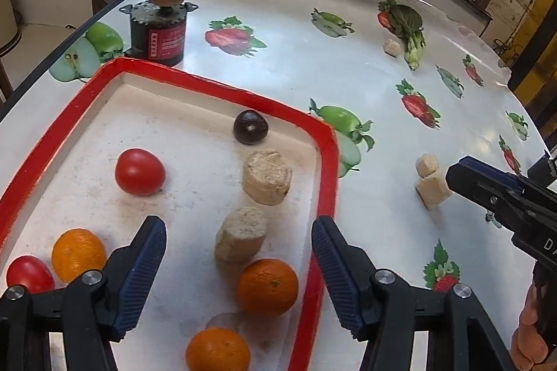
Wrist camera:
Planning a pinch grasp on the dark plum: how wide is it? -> 2.8 cm
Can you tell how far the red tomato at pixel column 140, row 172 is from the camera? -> 17.3 cm
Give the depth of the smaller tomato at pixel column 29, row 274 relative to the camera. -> 11.7 cm
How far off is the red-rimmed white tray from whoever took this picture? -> 15.0 cm
